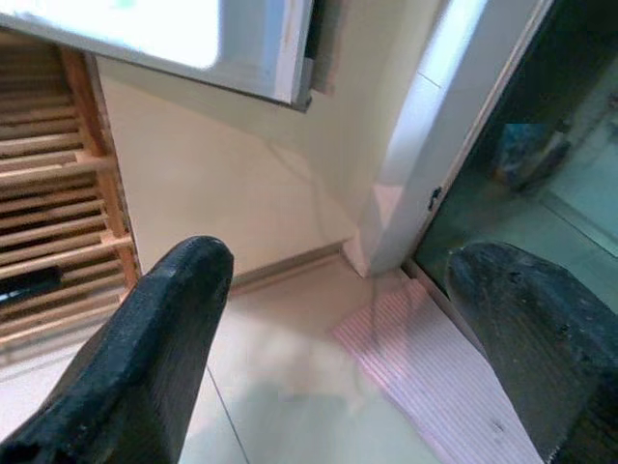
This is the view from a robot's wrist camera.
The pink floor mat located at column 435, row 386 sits 0.898 m from the camera.
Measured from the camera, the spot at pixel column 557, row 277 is 0.073 m away.
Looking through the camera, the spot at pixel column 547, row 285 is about 0.071 m away.
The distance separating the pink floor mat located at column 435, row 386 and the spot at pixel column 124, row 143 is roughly 0.818 m.
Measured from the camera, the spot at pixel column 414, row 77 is 0.754 m away.
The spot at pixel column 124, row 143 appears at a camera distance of 0.552 m.
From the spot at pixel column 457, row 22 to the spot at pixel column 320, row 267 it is 0.655 m.
